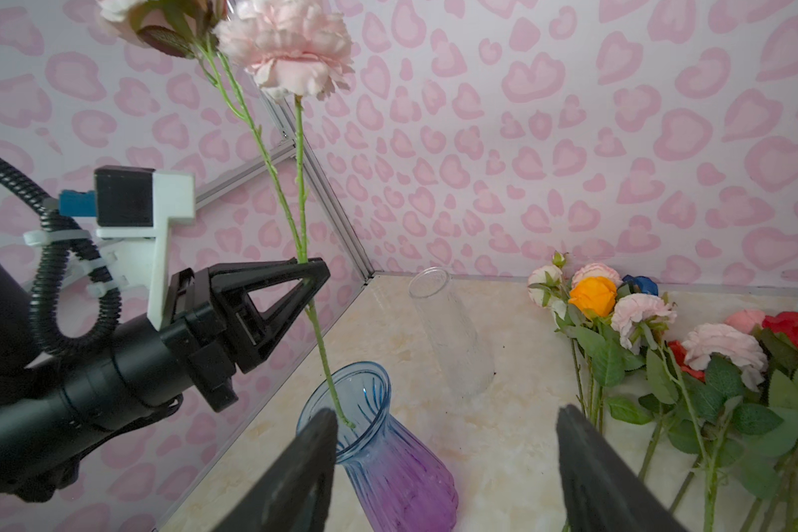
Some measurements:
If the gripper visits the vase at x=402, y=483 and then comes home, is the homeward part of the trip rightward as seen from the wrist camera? yes
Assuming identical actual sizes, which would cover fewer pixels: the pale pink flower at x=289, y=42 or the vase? the vase
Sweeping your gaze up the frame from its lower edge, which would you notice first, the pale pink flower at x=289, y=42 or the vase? the vase
